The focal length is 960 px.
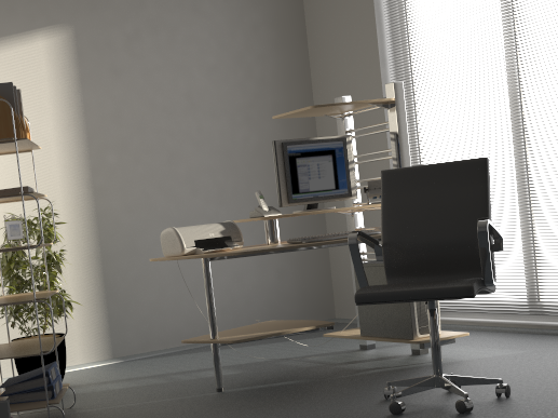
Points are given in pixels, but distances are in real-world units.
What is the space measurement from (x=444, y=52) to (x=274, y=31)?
1.47 metres

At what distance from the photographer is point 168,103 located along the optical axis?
271 inches

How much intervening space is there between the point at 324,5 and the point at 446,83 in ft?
4.46

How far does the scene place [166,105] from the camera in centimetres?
688

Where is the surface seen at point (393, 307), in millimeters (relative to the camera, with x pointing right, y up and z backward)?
(629, -547, -5381)

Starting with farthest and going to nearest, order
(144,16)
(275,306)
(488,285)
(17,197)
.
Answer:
(275,306) → (144,16) → (17,197) → (488,285)

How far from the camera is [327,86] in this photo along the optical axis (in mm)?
7466

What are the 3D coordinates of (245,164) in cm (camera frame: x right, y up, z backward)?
(-25, 33, -723)

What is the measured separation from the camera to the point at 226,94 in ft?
23.5

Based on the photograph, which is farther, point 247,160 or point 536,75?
point 247,160

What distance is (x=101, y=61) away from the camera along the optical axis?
21.7 ft

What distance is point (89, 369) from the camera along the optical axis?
6268mm

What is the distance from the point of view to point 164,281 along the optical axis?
6.78 metres

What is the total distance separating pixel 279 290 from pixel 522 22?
2.60 meters

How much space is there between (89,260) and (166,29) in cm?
177

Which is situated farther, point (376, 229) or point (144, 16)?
point (144, 16)

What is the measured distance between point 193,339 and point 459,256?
1.51 meters

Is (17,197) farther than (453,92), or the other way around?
(453,92)

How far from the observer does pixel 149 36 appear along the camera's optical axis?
22.5ft

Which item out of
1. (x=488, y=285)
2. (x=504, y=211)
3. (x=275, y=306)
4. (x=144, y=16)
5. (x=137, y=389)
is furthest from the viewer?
(x=275, y=306)

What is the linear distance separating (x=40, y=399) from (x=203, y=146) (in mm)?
2976

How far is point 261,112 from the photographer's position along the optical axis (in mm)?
7342

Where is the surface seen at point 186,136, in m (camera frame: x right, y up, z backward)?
(-0.67, 0.52, -6.96)
